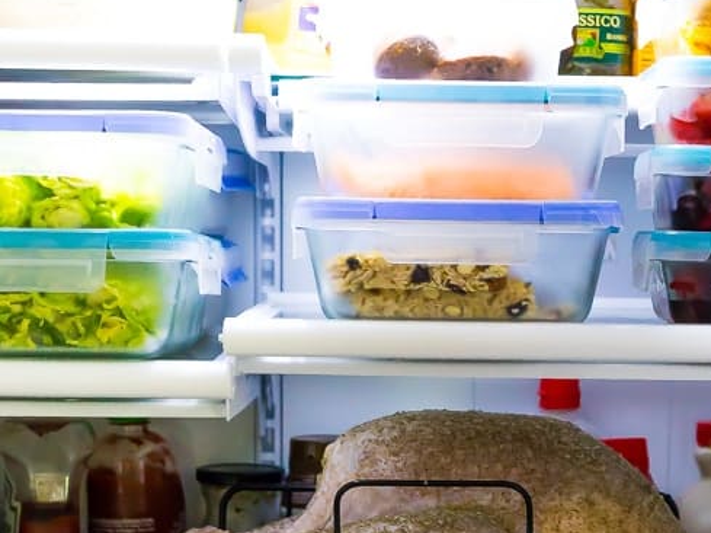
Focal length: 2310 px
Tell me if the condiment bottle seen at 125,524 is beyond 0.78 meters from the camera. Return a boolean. true
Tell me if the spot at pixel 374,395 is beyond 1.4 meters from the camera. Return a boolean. true
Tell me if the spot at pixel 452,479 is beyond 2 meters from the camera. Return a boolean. false
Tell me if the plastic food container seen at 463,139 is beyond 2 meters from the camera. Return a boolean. false
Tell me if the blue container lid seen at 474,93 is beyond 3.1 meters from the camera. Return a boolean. false
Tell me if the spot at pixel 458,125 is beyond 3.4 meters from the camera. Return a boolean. false
